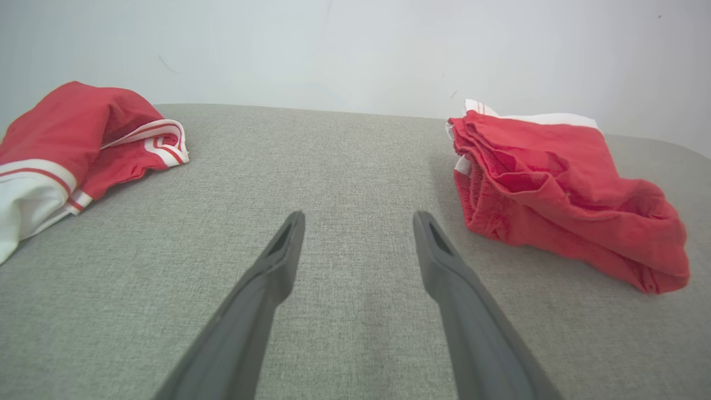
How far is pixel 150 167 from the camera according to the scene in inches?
9.26

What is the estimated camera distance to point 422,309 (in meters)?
0.169

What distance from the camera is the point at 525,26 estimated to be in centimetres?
50.8

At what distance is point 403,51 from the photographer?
528mm

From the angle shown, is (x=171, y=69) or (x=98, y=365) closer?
(x=98, y=365)

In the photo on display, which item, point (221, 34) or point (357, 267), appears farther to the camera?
point (221, 34)

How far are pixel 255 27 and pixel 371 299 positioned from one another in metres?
0.551

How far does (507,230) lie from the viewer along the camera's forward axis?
7.83 inches

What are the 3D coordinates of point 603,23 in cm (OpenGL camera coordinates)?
(49.8, 38.3, -50.4)

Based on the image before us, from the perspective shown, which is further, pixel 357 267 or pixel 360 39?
pixel 360 39

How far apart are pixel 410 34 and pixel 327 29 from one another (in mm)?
160

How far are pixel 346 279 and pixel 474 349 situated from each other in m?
0.123

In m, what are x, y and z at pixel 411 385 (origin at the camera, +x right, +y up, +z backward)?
(0.029, -0.092, -0.141)

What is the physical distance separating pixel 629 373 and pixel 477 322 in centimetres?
17.8

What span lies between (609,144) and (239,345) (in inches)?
21.40

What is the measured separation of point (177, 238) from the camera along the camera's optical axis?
19.0cm

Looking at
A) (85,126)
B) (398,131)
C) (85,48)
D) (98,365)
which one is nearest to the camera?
(98,365)

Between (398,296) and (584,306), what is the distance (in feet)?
0.432

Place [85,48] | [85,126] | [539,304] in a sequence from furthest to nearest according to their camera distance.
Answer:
1. [85,48]
2. [85,126]
3. [539,304]

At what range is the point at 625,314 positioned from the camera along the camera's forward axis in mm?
178

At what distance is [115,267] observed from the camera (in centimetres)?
17.1

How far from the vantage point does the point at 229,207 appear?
216mm

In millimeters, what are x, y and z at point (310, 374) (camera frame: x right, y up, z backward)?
(-24, -86, -140)
